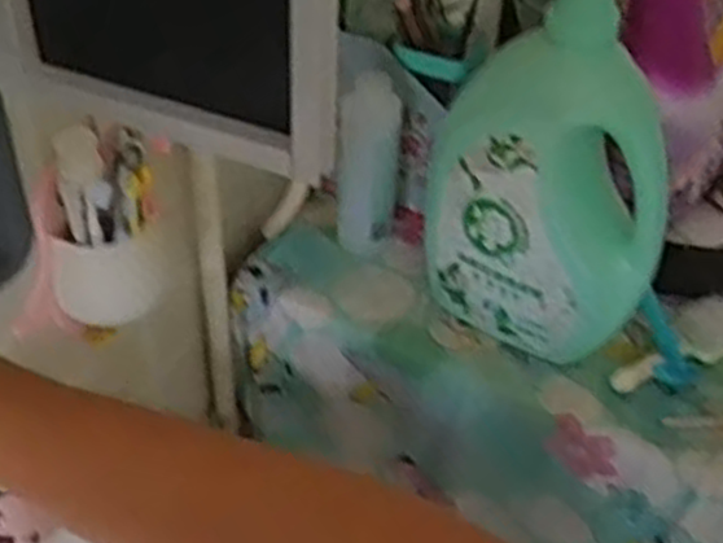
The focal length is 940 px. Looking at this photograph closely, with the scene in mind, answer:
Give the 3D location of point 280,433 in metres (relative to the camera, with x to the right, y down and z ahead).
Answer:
(-0.095, 0.189, 1.098)

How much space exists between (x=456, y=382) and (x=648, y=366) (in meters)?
0.182

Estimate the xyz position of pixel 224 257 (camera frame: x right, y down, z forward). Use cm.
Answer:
(-14.6, -1.5, 99.6)

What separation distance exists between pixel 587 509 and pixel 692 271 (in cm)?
27.2

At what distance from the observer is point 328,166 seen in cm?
45.4

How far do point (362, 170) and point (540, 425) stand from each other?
317 millimetres

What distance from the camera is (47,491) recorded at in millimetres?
358

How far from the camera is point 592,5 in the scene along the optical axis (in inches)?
29.20

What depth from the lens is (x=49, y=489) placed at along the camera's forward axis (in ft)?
1.176

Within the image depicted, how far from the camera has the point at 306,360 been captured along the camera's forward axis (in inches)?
40.49

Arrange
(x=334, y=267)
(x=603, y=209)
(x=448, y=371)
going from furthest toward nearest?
(x=334, y=267), (x=448, y=371), (x=603, y=209)

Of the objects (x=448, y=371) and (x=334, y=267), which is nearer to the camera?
(x=448, y=371)

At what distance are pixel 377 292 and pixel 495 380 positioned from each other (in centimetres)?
19.0

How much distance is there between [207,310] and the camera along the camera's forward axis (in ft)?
3.384

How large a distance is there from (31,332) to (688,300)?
648mm

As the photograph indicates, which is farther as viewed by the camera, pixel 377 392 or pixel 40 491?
pixel 377 392

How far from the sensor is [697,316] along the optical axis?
976mm

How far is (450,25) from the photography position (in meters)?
0.996

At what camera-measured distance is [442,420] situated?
3.209 feet

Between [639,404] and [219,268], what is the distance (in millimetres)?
444

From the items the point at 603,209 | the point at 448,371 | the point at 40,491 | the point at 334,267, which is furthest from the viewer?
the point at 334,267

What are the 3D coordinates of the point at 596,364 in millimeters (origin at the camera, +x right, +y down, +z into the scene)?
(228, 91, 928)

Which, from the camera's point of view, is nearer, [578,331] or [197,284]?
[578,331]
